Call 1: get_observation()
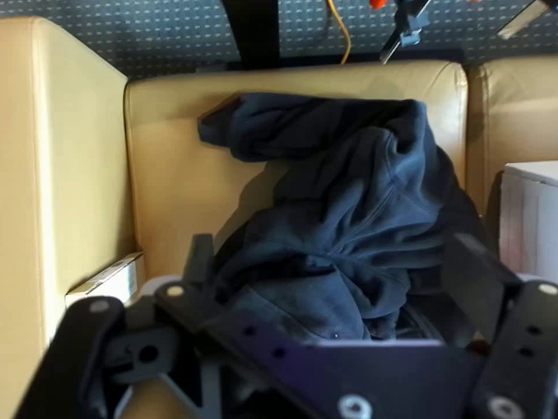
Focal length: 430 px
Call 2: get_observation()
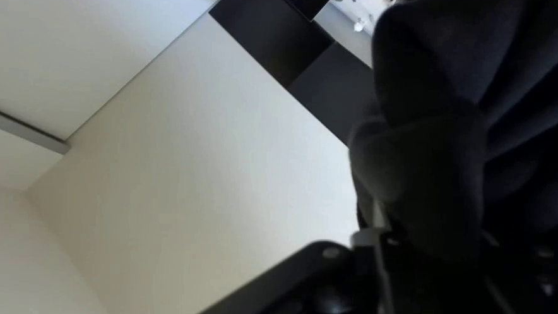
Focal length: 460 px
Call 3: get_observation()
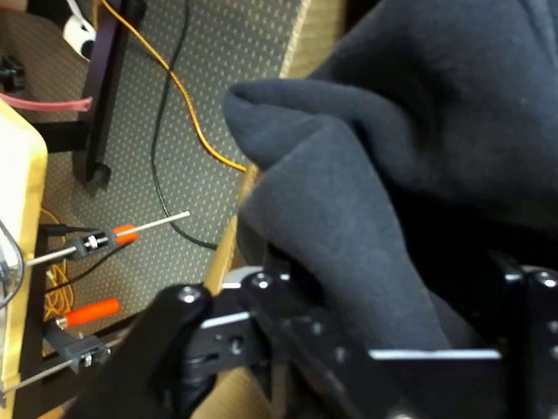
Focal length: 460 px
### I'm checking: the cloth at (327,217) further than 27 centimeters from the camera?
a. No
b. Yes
a

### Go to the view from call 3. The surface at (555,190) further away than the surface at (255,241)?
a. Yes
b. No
b

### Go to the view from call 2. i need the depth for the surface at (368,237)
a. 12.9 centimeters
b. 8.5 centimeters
a

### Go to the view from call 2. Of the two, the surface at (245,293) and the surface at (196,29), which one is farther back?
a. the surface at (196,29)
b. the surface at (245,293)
a

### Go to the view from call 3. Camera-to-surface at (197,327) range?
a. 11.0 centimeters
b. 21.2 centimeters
a

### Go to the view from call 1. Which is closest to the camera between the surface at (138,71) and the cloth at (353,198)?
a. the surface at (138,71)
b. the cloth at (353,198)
b

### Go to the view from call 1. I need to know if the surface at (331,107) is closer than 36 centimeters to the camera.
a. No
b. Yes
a

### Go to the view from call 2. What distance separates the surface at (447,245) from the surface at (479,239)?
0.9 centimeters

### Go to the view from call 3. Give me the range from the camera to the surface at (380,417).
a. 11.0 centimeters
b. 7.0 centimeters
b

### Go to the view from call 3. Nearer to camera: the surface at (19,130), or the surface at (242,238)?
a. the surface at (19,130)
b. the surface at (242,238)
b

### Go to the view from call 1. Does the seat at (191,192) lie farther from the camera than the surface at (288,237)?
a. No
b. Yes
b

